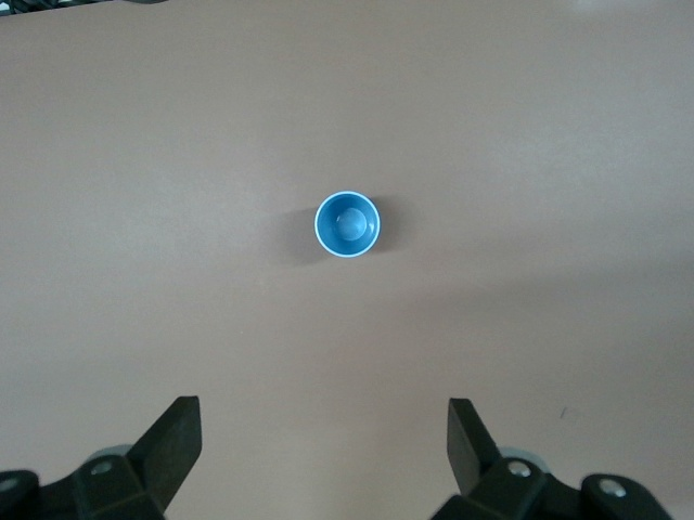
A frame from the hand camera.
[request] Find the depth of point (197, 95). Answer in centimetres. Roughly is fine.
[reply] 59 centimetres
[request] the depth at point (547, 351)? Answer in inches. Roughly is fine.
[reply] 25 inches
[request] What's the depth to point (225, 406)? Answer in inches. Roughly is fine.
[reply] 25 inches
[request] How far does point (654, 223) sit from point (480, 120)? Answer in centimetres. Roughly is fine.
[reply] 29 centimetres
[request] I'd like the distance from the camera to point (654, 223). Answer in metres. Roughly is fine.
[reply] 0.60 metres
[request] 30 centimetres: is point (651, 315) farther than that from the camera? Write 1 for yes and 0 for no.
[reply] 1
